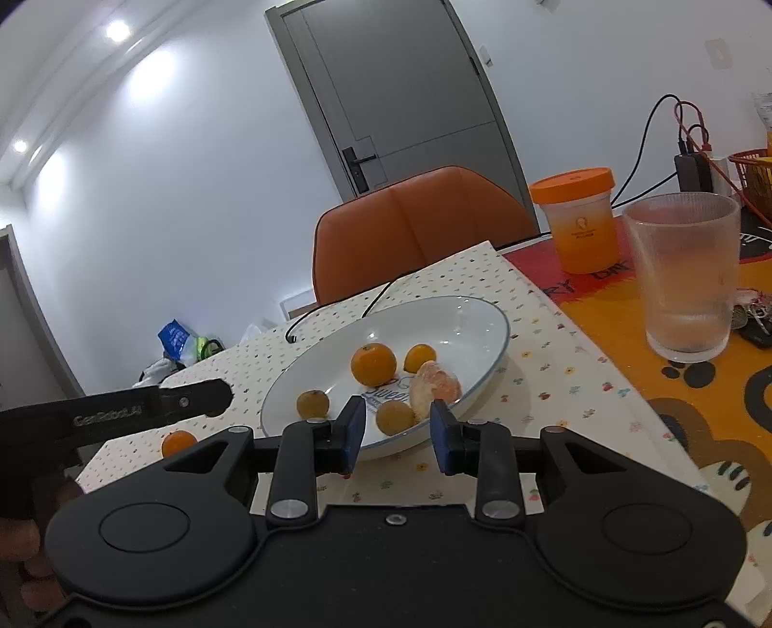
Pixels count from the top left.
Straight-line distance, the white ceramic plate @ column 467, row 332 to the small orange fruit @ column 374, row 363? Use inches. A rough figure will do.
3 inches
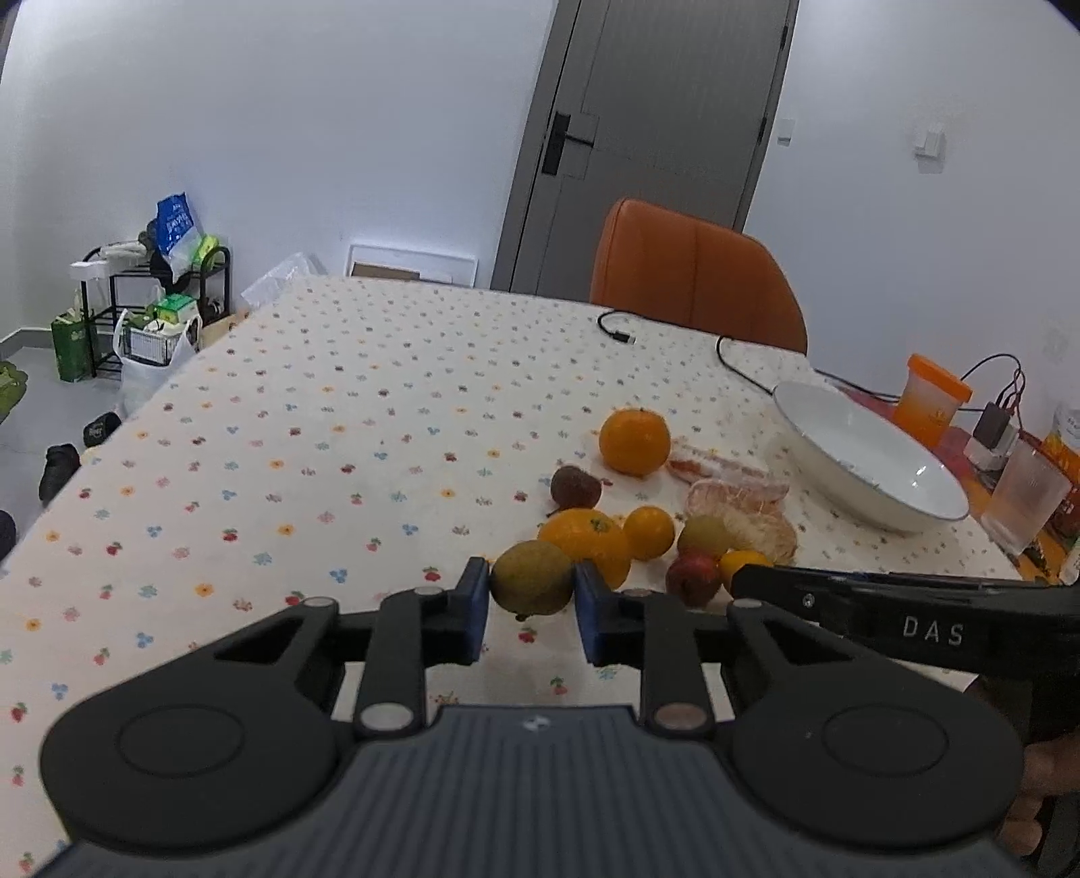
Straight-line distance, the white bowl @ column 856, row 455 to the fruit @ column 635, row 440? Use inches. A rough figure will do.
11 inches
